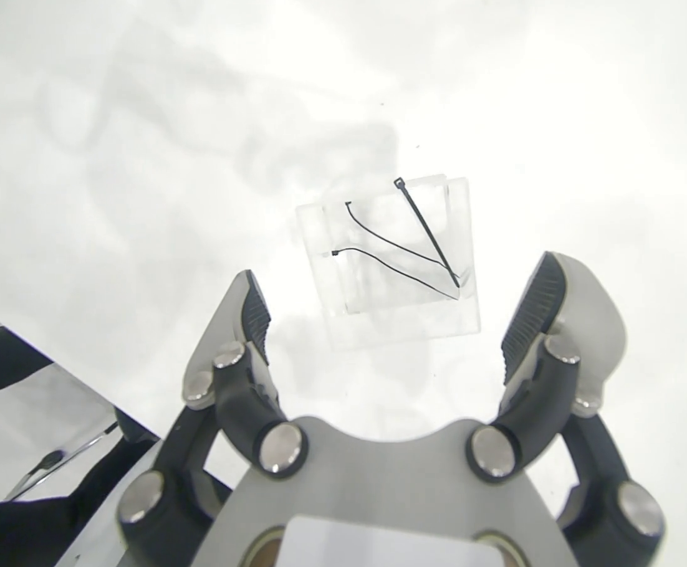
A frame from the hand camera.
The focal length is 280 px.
(1) Estimate the distance from the camera to the spot at (192, 8). Answer in m. Use a full sentence.
Solution: The camera is separated from the spot at (192, 8) by 0.160 meters.
(2) Is it more than 0.3 meters from the camera to the spot at (216, 58)?
Solution: no
(3) Report the depth value at the spot at (169, 273). Answer in m. Tell me briefly.
Solution: The scene depth at the spot at (169, 273) is 0.231 meters.
